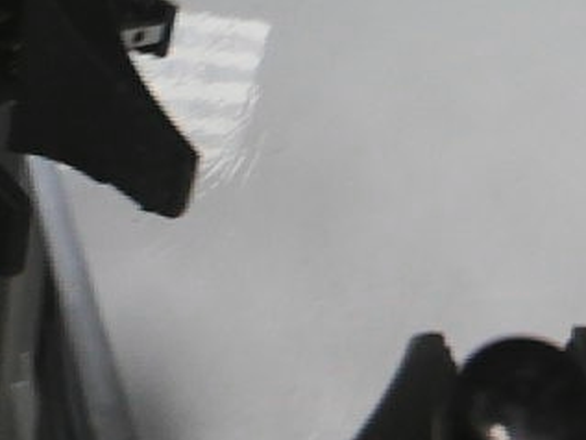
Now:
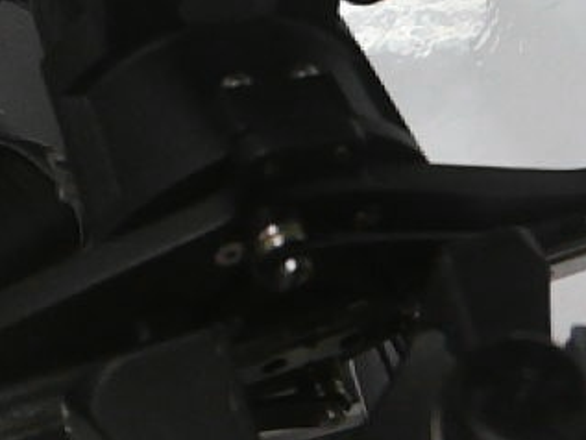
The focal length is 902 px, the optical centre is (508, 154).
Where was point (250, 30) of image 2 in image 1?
moved
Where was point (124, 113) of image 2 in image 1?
out of view
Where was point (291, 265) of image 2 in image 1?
moved
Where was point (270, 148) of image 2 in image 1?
moved
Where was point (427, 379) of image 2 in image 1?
on the gripper
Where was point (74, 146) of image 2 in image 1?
moved
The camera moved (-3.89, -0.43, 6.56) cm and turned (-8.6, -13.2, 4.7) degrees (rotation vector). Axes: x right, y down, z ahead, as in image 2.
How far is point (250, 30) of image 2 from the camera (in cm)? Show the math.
Match in image 1: it moved, so can't triangulate
Estimated depth ~ 16.7 cm
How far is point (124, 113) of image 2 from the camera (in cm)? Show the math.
Match in image 1: out of view, so can't triangulate
Estimated depth ~ 15.3 cm
